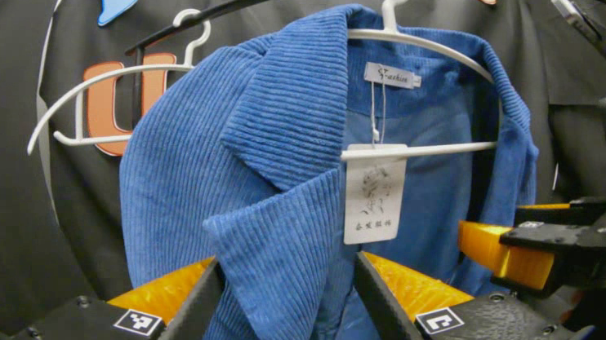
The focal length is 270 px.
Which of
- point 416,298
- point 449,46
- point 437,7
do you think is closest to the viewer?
point 416,298

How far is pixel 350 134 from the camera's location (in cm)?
15.8

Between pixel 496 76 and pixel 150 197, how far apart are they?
0.845 feet

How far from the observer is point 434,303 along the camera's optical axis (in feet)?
0.277

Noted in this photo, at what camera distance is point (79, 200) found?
547 millimetres

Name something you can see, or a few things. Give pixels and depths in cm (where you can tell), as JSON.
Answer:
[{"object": "blue corduroy jacket", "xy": [277, 174], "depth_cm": 12.6}, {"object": "paper tag", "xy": [373, 193], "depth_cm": 16.1}, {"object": "empty white hanger", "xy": [102, 77]}]

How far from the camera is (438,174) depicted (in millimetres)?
182

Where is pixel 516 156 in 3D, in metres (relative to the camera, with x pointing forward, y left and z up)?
(0.152, -0.166, 0.007)

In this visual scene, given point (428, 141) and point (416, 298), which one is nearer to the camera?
point (416, 298)

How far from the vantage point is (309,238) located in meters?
0.127

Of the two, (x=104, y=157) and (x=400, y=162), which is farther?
(x=104, y=157)

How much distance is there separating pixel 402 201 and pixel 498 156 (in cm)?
8.8

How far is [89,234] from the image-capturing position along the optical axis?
0.579 meters

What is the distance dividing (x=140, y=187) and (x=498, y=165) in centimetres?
24.8

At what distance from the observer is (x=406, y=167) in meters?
0.174

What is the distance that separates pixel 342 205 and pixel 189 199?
90 mm

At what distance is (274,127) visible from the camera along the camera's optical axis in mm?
123

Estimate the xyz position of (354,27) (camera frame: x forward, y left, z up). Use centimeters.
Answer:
(13.8, -3.3, 10.0)
